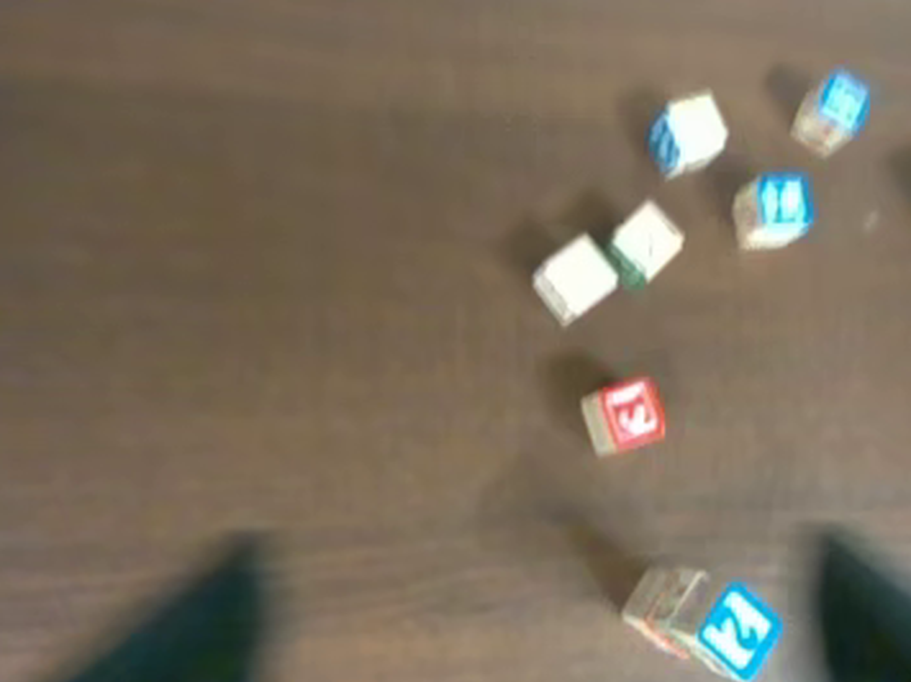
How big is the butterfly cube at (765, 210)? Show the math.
Physical span ≈ 4.5 cm
Endpoints: (735, 210), (814, 210)
Apparent span = 814 - 735 = 79 px
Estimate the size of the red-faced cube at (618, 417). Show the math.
Physical span ≈ 4.0 cm
Endpoints: (587, 428), (660, 404)
Apparent span = sqrt((660 - 587)^2 + (428 - 404)^2) = 77 px
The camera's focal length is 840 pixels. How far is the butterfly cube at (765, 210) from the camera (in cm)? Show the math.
Depth = focal length * physical span / apparent span = 840 * 4.5 / 79 = 47.8 cm
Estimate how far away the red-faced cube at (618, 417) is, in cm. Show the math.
Depth = focal length * physical span / apparent span = 840 * 4.0 / 77 = 43.6 cm
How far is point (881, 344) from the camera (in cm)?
50.9
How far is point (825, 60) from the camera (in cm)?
55.9
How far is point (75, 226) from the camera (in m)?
0.41
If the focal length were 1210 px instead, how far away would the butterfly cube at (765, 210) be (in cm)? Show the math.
Depth = focal length * physical span / apparent span = 1210 * 4.5 / 79 = 68.9 cm
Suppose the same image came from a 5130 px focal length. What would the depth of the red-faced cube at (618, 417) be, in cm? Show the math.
Depth = focal length * physical span / apparent span = 5130 * 4.0 / 77 = 266.5 cm
